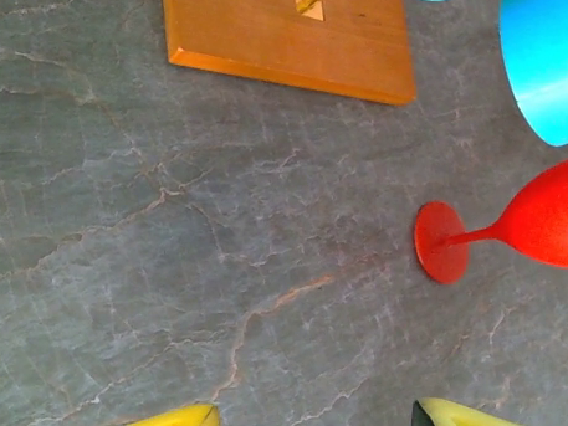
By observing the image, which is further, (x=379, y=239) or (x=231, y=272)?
(x=379, y=239)

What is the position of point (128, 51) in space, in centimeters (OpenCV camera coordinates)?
(-9.3, -9.7, 30.6)

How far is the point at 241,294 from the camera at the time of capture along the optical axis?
31.5 cm

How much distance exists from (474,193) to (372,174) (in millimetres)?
138

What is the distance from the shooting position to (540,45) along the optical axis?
0.192 meters

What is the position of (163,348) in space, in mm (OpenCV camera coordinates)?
(-69, 78, 281)

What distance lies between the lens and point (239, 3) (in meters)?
0.334

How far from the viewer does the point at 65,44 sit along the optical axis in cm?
28.6

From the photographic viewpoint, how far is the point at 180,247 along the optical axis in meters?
0.299

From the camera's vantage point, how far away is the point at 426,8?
488mm

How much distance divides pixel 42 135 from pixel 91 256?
69 millimetres

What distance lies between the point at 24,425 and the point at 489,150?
0.465 meters

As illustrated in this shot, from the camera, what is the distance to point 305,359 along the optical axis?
332 mm

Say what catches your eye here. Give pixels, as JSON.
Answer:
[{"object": "red glass", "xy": [546, 214]}]

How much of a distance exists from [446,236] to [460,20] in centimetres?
24.2

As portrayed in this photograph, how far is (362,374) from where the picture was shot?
35.7cm

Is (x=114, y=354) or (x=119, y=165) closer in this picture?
(x=114, y=354)

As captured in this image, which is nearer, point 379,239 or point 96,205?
point 96,205
